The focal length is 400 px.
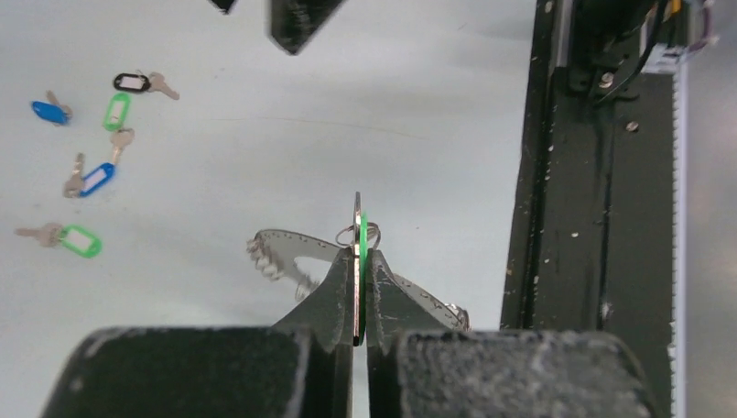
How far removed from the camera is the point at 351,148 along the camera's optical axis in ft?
1.381

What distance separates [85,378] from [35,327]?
0.489 metres

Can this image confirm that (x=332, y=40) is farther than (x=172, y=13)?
No

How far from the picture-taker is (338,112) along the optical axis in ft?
1.423

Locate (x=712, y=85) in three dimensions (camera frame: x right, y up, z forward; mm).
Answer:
(357, 128, 405)

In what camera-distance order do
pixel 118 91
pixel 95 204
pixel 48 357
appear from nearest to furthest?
1. pixel 48 357
2. pixel 95 204
3. pixel 118 91

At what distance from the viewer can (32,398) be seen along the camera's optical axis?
1.226ft

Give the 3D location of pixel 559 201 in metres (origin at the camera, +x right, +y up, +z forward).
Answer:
(0.187, 0.008, 0.383)

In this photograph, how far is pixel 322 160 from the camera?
419 mm

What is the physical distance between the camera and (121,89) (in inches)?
18.26

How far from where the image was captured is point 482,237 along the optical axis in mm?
385

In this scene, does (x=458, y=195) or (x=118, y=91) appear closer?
(x=458, y=195)

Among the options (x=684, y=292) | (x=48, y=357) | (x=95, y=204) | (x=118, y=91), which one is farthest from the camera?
(x=118, y=91)

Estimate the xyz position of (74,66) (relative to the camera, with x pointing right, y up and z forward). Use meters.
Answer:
(-0.364, 0.176, 0.480)

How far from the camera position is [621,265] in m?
0.361

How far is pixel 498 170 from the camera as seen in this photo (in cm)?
40.3

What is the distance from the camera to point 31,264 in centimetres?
41.2

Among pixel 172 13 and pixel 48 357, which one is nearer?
pixel 48 357

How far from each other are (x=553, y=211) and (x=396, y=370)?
1.268 ft

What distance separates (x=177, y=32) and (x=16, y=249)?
12.01 inches

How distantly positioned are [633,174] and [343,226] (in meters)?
0.289

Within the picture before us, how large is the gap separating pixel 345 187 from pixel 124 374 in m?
0.379

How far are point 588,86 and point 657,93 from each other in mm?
70
